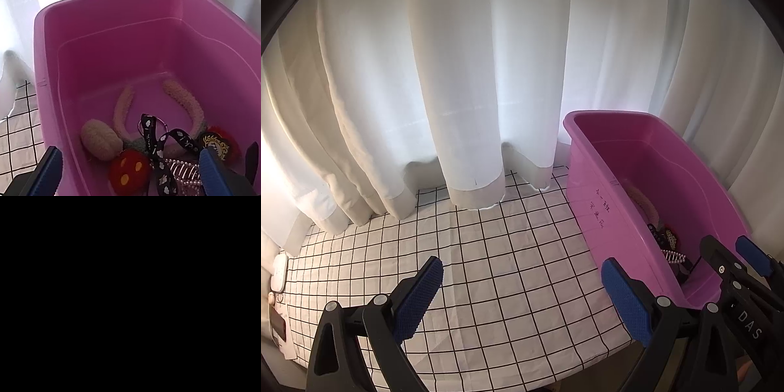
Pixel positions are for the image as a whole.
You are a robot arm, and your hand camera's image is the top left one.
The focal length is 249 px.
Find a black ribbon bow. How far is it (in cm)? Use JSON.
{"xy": [157, 153], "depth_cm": 33.1}
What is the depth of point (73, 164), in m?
0.201
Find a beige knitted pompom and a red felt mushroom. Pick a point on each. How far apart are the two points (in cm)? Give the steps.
Beige knitted pompom: at (100, 139), depth ≈ 33.7 cm
Red felt mushroom: at (130, 174), depth ≈ 32.7 cm
Gap in the image plane ≈ 6.2 cm
Depth gap = 33.7 − 32.7 = 1.0 cm
Straight-line distance = √(gap in the image plane² + depth gap²) = √(6.2² + 1.0²) = 6.3 cm
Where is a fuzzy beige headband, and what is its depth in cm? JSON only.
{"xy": [188, 101], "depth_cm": 42.7}
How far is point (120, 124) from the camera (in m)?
0.396
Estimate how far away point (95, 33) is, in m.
0.389
